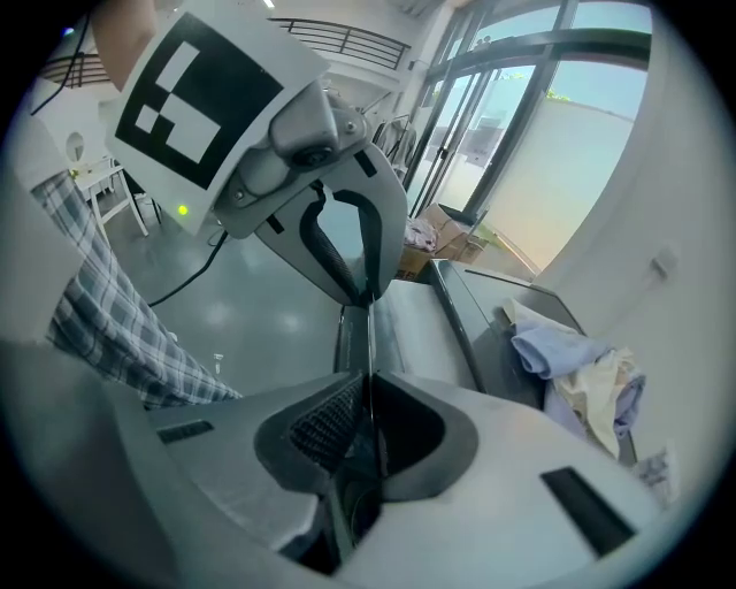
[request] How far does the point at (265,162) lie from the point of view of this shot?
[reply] It's roughly 6.6 centimetres from the lens.
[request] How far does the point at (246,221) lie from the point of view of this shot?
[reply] It's roughly 9.1 centimetres from the lens.
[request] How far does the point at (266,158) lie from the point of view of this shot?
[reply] It's roughly 6.5 centimetres from the lens.
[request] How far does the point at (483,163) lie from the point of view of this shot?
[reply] It's roughly 129.5 centimetres from the lens.
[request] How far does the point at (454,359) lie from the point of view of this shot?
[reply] It's roughly 14.5 centimetres from the lens.
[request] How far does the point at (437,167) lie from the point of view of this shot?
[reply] It's roughly 196.4 centimetres from the lens.
